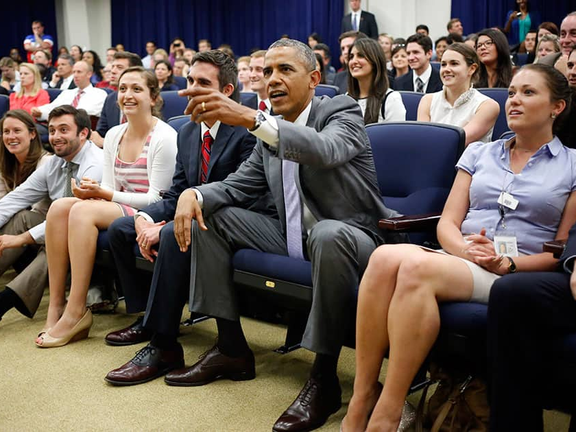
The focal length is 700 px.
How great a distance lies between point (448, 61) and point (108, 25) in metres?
10.6

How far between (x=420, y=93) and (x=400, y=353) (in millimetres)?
2220

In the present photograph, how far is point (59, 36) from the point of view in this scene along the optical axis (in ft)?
42.1

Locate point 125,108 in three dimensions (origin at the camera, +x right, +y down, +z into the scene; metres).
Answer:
(-0.72, -0.47, 3.08)

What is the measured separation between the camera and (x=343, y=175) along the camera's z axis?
223 cm

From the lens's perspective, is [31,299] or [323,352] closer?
[323,352]

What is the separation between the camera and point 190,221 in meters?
2.31

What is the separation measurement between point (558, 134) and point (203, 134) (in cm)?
133

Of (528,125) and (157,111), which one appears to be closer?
(528,125)

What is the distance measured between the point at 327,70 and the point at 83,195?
503cm

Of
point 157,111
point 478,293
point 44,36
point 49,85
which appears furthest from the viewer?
point 44,36

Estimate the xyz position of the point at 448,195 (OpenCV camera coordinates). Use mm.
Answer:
(526, -66, 2292)

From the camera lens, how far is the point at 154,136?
3.07 m

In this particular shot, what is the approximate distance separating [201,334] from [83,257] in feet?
1.90

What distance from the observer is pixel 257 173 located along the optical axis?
2509 mm

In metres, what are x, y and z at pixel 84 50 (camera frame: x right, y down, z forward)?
(-3.56, -2.89, 12.15)

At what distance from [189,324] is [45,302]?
2.90ft

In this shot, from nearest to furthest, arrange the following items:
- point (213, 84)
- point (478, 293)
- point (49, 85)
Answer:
point (478, 293), point (213, 84), point (49, 85)

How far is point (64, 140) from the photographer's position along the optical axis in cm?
322

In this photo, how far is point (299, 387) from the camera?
236 centimetres

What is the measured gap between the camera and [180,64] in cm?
829

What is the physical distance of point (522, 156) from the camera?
2.11m

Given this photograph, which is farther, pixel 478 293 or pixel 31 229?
pixel 31 229
